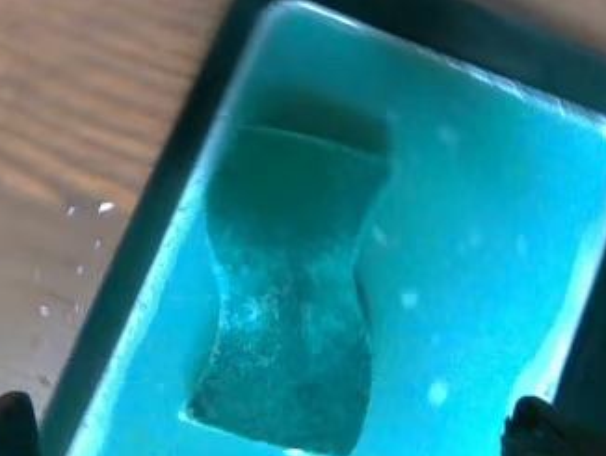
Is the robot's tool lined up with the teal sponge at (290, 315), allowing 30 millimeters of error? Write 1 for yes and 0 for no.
0
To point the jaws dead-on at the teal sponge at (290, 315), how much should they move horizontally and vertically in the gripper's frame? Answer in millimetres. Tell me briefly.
You'd move 7 millimeters right and 57 millimeters down.
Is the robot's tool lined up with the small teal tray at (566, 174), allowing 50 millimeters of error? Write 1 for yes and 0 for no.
0
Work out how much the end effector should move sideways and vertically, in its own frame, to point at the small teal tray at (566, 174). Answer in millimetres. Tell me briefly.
Move the gripper 125 millimeters right and 26 millimeters down.
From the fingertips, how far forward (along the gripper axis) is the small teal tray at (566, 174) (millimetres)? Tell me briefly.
Still 168 millimeters.
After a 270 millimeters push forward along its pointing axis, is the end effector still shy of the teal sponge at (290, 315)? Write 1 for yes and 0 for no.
0
